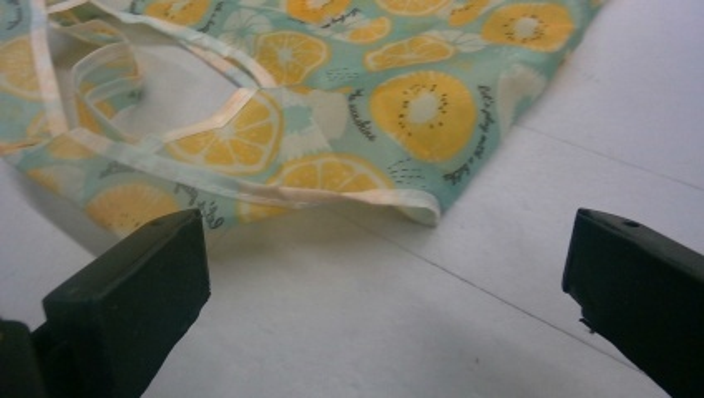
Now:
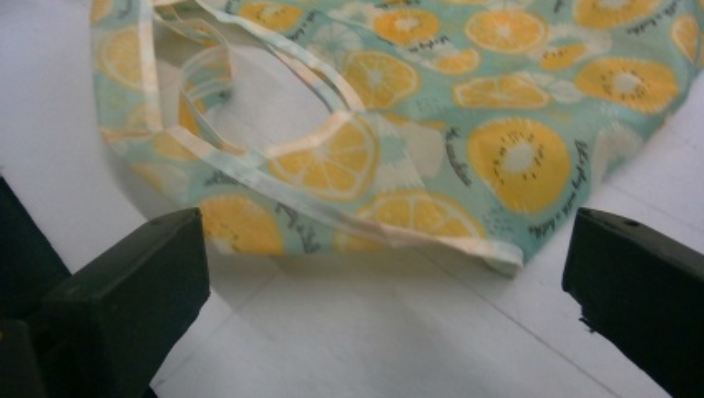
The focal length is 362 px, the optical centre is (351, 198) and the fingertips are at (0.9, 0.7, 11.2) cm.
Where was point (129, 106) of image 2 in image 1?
[28, 116]
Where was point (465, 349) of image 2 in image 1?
[392, 301]
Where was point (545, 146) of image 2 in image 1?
[449, 94]
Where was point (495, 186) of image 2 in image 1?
[401, 138]
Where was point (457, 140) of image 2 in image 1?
[359, 99]
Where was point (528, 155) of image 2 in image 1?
[432, 104]
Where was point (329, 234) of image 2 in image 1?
[231, 206]
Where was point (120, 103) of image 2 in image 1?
[16, 114]
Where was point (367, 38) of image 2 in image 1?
[277, 20]
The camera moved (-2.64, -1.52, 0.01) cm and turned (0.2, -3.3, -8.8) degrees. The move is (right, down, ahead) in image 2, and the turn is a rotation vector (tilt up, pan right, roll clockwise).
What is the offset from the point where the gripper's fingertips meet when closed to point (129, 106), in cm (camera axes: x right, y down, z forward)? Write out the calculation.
In image 1: (28, 116)
Lens distortion: small
With the camera's turn undone = (28, 116) rotated by (-0.2, 3.3, 8.8) degrees = (79, 76)
Disparity in x = 79 - 129 = -50 px
Pixels from centre = 79 - 351 = -272 px
Depth = (focal length * move right - pixels from centre * move ahead) / disparity = (362 * (-2.64) - (-272) * 0.01) / (-50) = (-955.68 - (-2.72)) / (-50) = -952.96 / (-50) = 19.1 cm
Right of the camera = (x - centre x) * depth / focal length = (129 - 351) * 19.1 / 362 = -11.7 cm
Down from the camera = (y - centre y) * depth / focal length = (106 - 198) * 19.1 / 362 = -4.9 cm
Offset = (right, down, depth) - fingertips = (-11.7, -4.9, 19.1) - (0.9, 0.7, 11.2) = (-12.6, -5.6, 7.9) cm
Between the fingers? no
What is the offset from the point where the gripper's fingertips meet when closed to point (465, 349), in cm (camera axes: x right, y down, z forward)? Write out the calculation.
In image 1: (392, 301)
Lens distortion: small
With the camera's turn undone = (392, 301) rotated by (-0.2, 3.3, 8.8) degrees = (397, 310)
Disparity in x = 397 - 465 = -68 px
Pixels from centre = 397 - 351 = 46 px
Depth = (focal length * move right - pixels from centre * move ahead) / disparity = (362 * (-2.64) - 46 * 0.01) / (-68) = (-955.68 - 0.46) / (-68) = -956.14 / (-68) = 14.1 cm
Right of the camera = (x - centre x) * depth / focal length = (465 - 351) * 14.1 / 362 = 4.4 cm
Down from the camera = (y - centre y) * depth / focal length = (349 - 198) * 14.1 / 362 = 5.9 cm
Offset = (right, down, depth) - fingertips = (4.4, 5.9, 14.1) - (0.9, 0.7, 11.2) = (3.5, 5.2, 2.9) cm
Between the fingers? no
